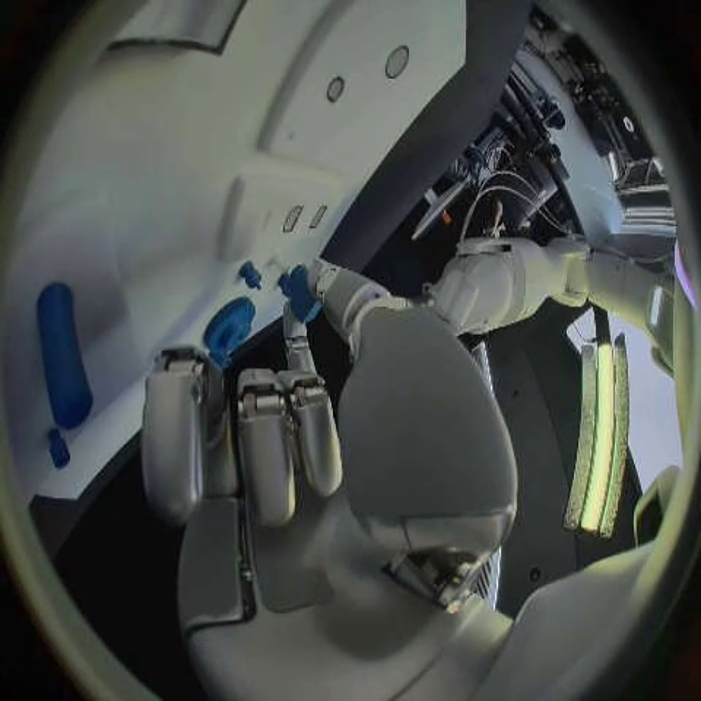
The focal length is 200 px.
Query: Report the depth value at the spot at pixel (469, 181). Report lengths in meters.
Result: 1.022m from the camera.
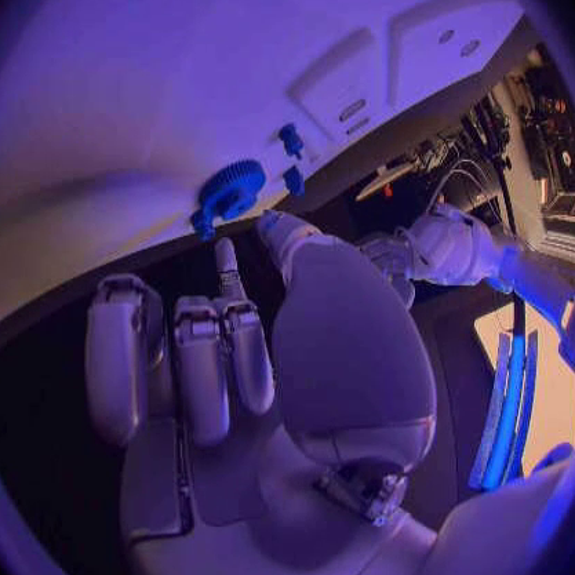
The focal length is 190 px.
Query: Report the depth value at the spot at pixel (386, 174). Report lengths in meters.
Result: 1.226m from the camera.
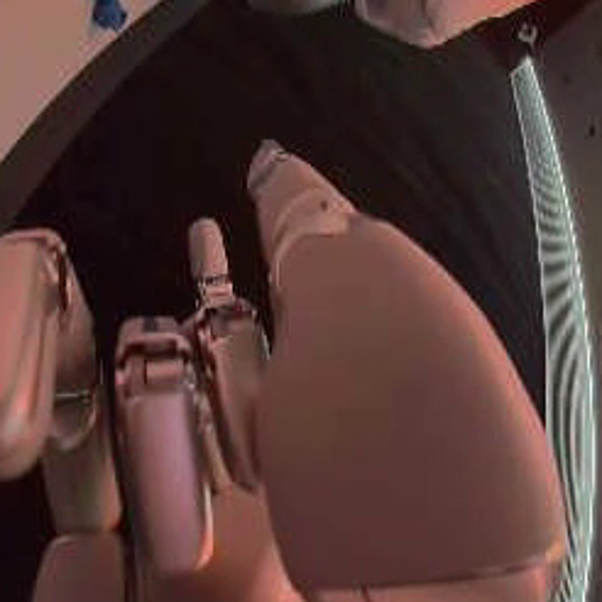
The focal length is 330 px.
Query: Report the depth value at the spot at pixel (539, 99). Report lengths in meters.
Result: 1.901m from the camera.
